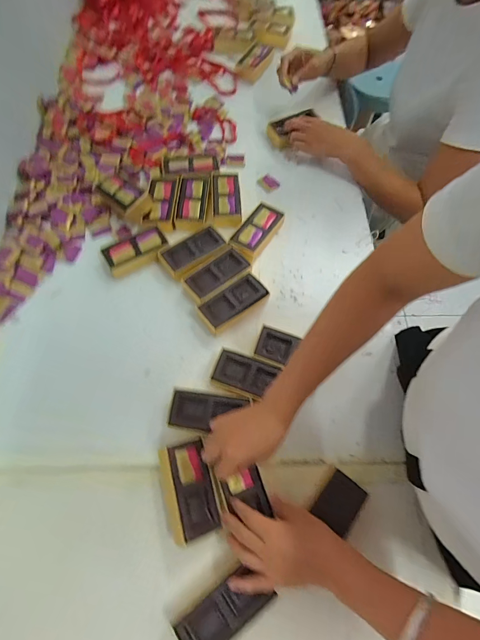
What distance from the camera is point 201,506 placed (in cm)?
40.3

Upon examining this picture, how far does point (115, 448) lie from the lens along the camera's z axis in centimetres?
45.3

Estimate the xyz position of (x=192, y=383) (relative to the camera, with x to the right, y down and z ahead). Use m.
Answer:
(-0.073, 0.097, 0.489)

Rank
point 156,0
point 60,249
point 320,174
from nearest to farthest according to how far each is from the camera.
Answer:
point 60,249 < point 320,174 < point 156,0

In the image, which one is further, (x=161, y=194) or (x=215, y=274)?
(x=161, y=194)

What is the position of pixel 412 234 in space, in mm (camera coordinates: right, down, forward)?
(164, -81, 303)

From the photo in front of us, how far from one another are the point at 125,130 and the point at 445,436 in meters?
0.809

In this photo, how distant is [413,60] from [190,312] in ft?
2.247

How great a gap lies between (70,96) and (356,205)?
0.705 meters

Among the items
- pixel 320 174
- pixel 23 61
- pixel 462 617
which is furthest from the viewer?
pixel 23 61

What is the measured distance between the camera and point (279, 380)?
379 mm

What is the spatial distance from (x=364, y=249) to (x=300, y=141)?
267 mm

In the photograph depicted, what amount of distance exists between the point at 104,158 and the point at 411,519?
0.830 m

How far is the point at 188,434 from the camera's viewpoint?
44.1 cm

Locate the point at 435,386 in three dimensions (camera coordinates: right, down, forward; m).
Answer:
(0.195, 0.066, 0.318)

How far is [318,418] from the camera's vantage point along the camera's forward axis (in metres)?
0.481

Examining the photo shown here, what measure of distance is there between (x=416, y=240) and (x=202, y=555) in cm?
44.4

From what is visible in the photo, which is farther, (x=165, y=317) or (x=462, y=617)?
(x=165, y=317)

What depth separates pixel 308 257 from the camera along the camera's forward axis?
0.593 m

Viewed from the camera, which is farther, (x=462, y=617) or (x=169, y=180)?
(x=169, y=180)

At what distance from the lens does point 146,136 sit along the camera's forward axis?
0.695 metres

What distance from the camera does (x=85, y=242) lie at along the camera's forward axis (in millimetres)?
593

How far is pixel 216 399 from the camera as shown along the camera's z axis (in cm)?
45.7
